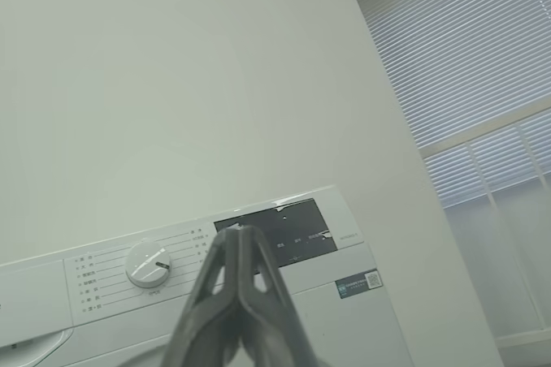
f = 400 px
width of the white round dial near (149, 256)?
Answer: 5.5 cm
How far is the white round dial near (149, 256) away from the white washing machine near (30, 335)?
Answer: 15.7 cm
